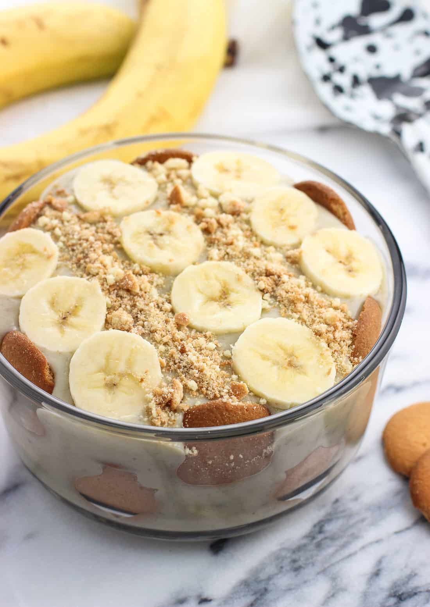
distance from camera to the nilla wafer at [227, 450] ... 31.0 cm
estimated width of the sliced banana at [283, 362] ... 3.4 cm
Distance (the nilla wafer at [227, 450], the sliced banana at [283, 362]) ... 4.2 cm
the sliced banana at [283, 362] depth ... 33.9 cm
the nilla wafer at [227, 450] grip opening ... 3.4 cm
